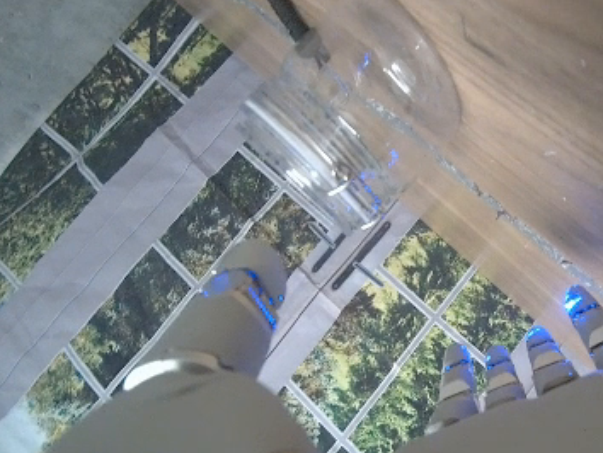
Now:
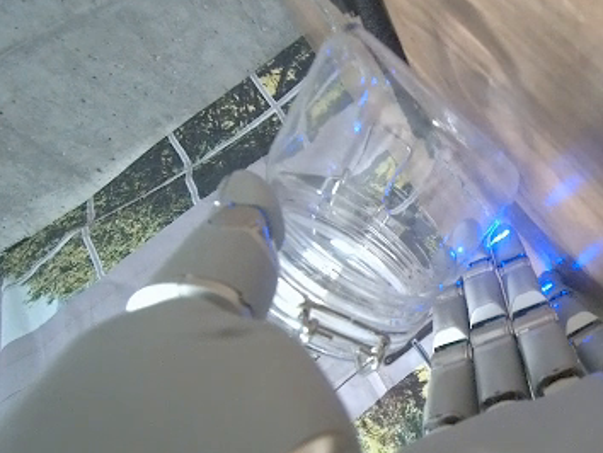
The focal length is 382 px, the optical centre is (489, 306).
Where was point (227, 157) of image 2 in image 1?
[118, 136]
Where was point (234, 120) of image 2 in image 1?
[112, 96]
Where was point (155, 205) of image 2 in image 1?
[54, 201]
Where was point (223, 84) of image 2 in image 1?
[87, 58]
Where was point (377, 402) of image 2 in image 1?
[334, 323]
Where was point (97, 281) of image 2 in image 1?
[16, 291]
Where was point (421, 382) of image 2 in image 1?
[370, 295]
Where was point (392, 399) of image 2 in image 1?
[347, 316]
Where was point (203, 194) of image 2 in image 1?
[104, 179]
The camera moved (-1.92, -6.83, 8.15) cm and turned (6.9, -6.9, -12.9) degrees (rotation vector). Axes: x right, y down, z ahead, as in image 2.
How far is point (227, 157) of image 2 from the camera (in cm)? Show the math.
Same point in image 1: (118, 136)
Lens distortion: small, but non-square pixels can throw off triangulation
Estimated depth ≈ 71.9 cm
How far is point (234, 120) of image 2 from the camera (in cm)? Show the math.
Same point in image 1: (112, 96)
Lens distortion: small, but non-square pixels can throw off triangulation
Estimated depth ≈ 75.8 cm
